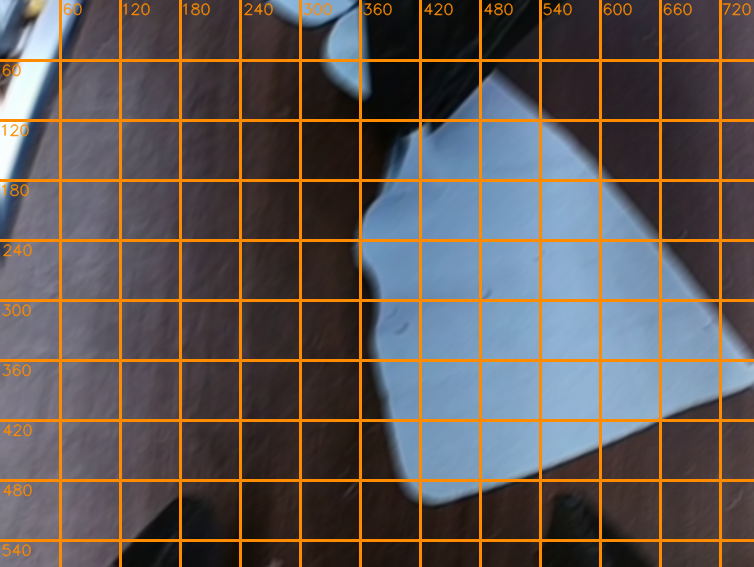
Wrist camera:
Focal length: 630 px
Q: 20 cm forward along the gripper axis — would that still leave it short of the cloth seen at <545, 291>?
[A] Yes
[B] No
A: B
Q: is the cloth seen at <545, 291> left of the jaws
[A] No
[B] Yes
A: A
